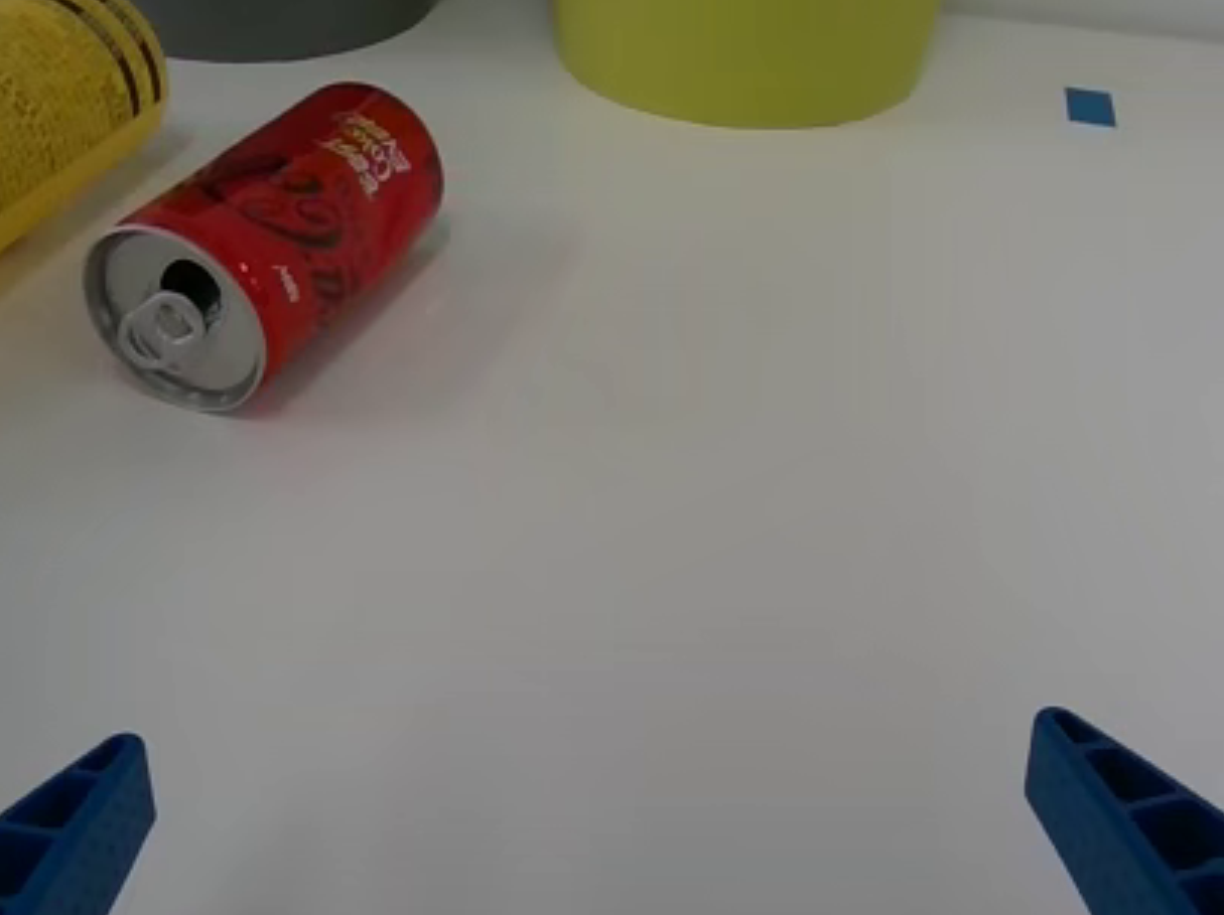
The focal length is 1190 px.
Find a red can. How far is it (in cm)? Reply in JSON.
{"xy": [225, 279], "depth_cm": 28.1}
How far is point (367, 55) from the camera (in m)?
0.512
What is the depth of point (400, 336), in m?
0.340
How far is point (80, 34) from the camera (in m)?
0.368
